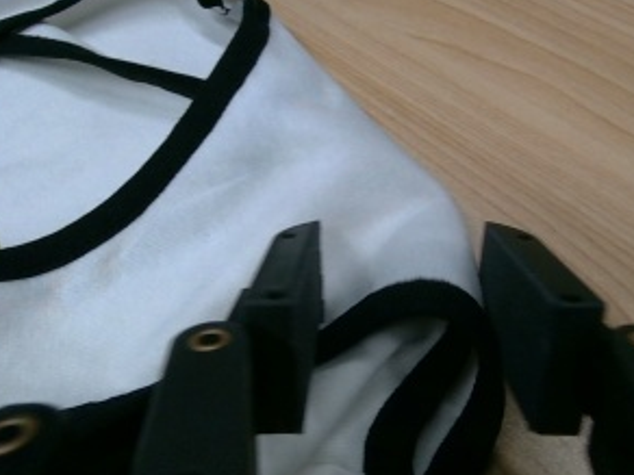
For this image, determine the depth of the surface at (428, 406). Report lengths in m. 0.082 m, roughly.
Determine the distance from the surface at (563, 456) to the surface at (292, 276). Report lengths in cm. Roughly 6.7 cm in a straight line.
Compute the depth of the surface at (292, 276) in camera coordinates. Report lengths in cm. 7.6 cm from the camera.
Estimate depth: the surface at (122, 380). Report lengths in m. Around 0.091 m.
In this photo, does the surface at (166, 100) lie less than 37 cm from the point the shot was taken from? Yes.
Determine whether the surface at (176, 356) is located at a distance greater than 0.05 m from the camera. Yes.
